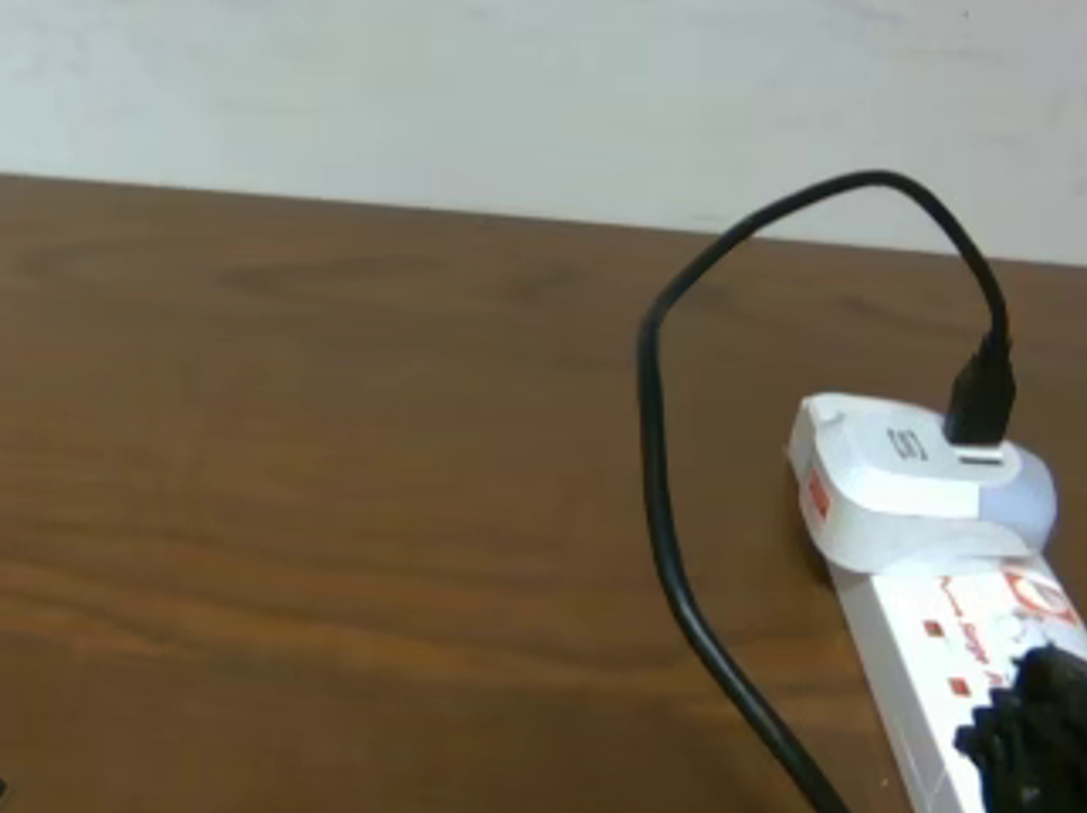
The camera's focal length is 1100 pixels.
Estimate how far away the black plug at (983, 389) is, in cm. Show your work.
Physical span ≈ 3.6 cm
Edges: (971, 444), (996, 332)
Span in pixels = √((996 - 971)² + (444 - 332)²) = 115 px
Distance from the camera = focal length × physical span / span in pixels = 1100 × 3.6 / 115 = 34.4 cm
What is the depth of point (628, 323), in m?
0.511
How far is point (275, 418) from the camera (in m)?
0.433
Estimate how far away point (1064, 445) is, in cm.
44.9
